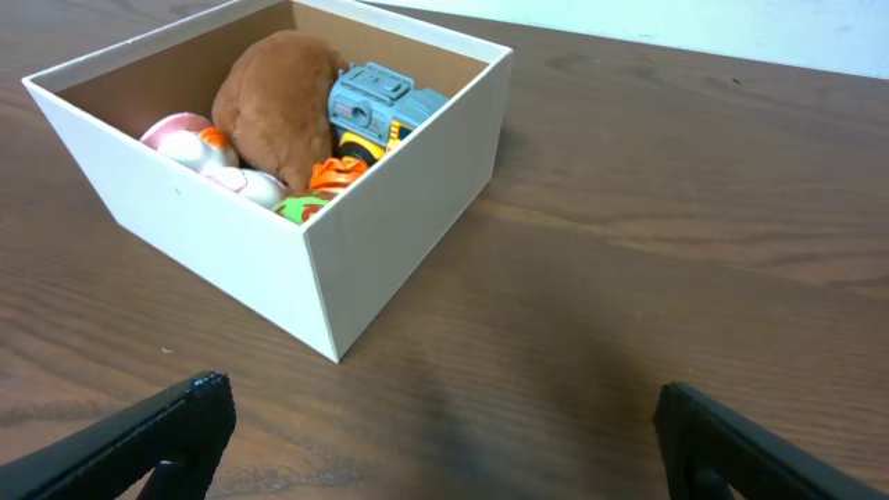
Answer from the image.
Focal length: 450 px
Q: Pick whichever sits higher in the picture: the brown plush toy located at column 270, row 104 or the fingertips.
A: In the picture, the brown plush toy located at column 270, row 104 appears higher than the fingertips.
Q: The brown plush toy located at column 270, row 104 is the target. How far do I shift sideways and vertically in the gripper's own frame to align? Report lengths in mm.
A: It's 105 millimetres to the left and 37 millimetres up.
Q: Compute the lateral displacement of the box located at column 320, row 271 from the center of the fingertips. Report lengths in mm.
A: 50 millimetres to the left, approximately.
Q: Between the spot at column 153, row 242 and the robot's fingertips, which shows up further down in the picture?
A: The robot's fingertips are further down in the picture.
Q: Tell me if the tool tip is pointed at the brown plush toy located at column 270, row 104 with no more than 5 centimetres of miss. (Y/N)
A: N
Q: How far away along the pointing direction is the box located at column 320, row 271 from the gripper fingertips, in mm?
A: Around 92 millimetres forward.
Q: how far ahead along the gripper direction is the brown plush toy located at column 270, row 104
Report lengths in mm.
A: Close to 212 millimetres.
